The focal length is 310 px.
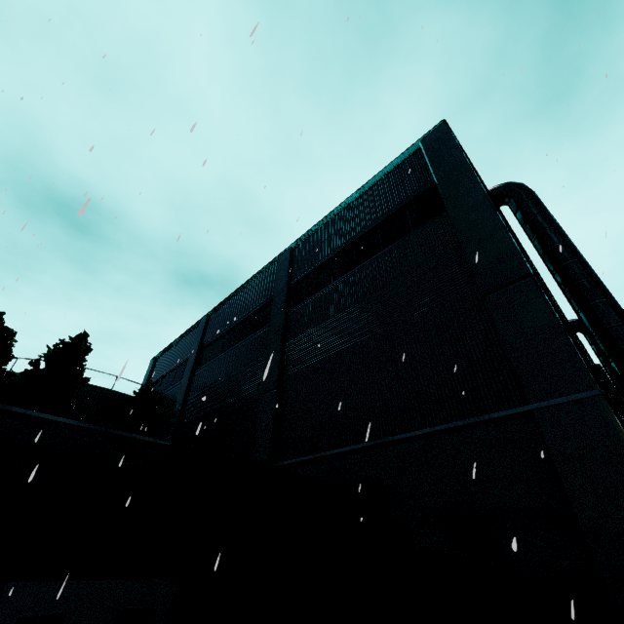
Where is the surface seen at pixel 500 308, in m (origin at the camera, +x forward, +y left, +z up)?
(6.42, -3.88, 0.07)

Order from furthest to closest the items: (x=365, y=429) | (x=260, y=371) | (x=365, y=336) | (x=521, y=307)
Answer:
(x=260, y=371), (x=365, y=336), (x=365, y=429), (x=521, y=307)

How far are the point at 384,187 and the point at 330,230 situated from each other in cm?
287

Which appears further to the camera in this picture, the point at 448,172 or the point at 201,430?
the point at 201,430

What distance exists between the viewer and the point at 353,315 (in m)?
9.98

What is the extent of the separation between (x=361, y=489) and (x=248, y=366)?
768cm

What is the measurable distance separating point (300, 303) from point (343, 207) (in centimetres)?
472

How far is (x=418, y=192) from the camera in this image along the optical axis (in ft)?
34.2

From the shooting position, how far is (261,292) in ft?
52.2

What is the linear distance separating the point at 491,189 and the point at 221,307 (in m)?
15.4

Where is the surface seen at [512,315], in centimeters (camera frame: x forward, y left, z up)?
(619, -398, -7)

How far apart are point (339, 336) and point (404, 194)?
553cm

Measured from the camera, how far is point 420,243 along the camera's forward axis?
927 centimetres

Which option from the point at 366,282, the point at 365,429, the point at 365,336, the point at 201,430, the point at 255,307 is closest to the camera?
the point at 365,429

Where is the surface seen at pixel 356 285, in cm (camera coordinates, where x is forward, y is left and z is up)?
(1059, -151, 91)

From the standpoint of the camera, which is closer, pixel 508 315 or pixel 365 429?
pixel 508 315

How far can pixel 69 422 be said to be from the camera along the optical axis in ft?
21.0

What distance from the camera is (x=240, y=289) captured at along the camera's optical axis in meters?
18.0

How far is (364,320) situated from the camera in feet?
31.2

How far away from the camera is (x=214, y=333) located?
18.2m

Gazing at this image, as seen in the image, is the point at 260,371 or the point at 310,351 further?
the point at 260,371

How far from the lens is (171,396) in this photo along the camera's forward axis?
18.6 meters

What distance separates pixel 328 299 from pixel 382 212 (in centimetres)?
378
